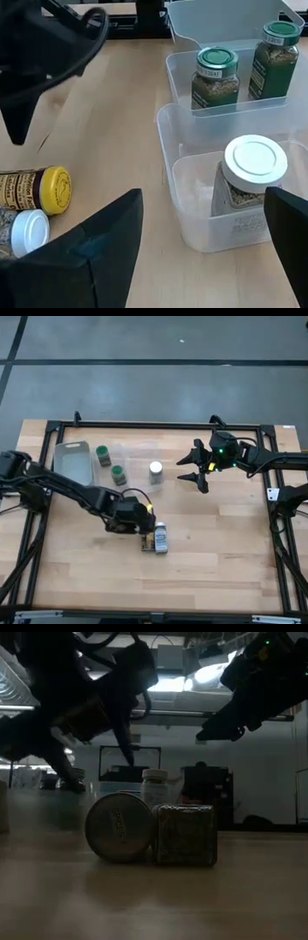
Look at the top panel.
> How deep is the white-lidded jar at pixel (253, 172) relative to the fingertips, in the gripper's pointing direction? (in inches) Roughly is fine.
3 inches or so.
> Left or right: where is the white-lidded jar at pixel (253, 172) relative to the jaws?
Right, that's it.
